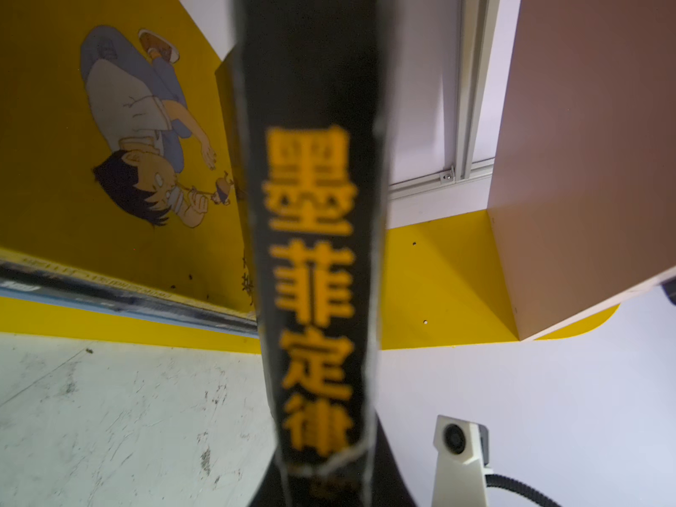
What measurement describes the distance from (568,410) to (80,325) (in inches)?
30.23

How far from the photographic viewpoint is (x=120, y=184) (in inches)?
4.86

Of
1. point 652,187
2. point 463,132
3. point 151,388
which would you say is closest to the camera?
point 652,187

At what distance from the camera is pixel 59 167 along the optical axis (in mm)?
103

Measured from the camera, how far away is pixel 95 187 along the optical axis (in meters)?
0.114

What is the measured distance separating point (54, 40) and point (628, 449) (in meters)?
0.850

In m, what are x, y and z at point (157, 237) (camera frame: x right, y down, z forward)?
(-0.088, -0.007, 0.138)

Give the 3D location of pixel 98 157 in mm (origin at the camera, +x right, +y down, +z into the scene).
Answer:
(-99, -37, 116)

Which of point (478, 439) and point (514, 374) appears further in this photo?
point (514, 374)

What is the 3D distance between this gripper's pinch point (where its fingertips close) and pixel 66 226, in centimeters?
11.6

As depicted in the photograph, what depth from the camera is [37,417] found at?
22.3cm

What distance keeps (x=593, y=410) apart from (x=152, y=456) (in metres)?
0.718

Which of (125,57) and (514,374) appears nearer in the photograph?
(125,57)

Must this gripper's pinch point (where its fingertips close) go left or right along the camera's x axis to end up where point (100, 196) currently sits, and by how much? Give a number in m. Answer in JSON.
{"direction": "left", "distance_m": 0.096}

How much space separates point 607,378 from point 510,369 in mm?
157

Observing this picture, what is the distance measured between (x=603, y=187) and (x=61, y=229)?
0.803 ft

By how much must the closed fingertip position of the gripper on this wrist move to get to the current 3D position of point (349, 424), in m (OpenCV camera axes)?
(0.004, -0.021, -0.043)

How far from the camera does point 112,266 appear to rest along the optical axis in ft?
0.386

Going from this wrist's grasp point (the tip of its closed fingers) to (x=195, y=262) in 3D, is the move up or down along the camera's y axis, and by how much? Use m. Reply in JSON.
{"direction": "up", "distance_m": 0.045}

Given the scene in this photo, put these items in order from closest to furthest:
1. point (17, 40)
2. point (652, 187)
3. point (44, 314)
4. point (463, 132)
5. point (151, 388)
1. point (17, 40)
2. point (652, 187)
3. point (44, 314)
4. point (151, 388)
5. point (463, 132)

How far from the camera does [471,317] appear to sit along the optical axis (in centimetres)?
43.9

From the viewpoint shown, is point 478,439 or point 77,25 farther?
point 478,439

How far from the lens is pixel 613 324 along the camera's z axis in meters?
0.542

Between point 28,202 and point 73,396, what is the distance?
23.7 centimetres

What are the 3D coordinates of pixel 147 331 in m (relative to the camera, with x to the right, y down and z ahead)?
(-0.206, 0.079, 0.306)

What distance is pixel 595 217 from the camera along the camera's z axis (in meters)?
0.162

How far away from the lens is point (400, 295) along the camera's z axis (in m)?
0.489
